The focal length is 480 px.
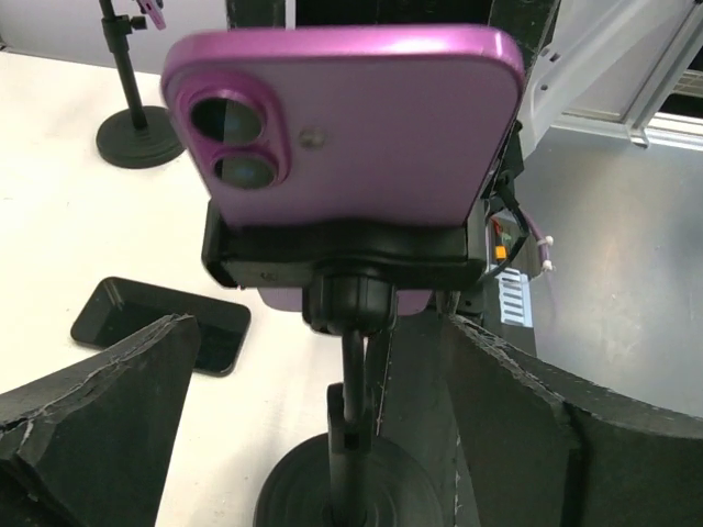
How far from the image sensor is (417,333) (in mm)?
430

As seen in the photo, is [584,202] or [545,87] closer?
[545,87]

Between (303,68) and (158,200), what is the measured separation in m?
0.464

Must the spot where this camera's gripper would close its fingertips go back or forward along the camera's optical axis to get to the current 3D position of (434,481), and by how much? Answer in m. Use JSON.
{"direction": "forward", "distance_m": 0.200}

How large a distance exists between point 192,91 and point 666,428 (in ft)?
0.313

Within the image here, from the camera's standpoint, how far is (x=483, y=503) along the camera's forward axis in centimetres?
11.2

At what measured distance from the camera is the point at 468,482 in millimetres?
350

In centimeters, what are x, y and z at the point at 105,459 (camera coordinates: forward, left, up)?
(8.7, 4.7, -3.8)

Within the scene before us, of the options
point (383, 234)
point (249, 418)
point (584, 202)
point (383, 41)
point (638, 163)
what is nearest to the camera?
point (383, 41)

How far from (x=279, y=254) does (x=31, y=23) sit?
84.0 centimetres

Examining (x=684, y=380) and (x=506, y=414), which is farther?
(x=684, y=380)

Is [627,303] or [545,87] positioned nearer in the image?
[545,87]

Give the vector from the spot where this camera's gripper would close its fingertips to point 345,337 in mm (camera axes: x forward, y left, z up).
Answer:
(-7, -9, -2)

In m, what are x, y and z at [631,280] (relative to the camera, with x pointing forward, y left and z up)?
(0.500, -0.283, -0.017)

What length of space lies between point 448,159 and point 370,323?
52 mm

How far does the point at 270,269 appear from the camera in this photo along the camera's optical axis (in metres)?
0.142

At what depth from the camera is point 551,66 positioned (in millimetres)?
387

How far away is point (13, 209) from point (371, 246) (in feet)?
1.640

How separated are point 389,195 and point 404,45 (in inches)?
1.78

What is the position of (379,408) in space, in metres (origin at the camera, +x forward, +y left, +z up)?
(0.385, -0.022, -0.117)

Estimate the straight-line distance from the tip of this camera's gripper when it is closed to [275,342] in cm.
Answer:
27.1

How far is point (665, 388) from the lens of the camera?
42.2 cm

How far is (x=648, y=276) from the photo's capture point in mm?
505

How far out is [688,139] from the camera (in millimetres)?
677

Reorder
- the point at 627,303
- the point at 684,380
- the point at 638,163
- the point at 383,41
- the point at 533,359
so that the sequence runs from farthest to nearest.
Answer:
the point at 638,163, the point at 627,303, the point at 684,380, the point at 533,359, the point at 383,41

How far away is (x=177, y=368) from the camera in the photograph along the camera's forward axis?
0.427 ft

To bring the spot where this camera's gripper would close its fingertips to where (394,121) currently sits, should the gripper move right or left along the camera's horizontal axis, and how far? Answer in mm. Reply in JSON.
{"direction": "right", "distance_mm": 20}
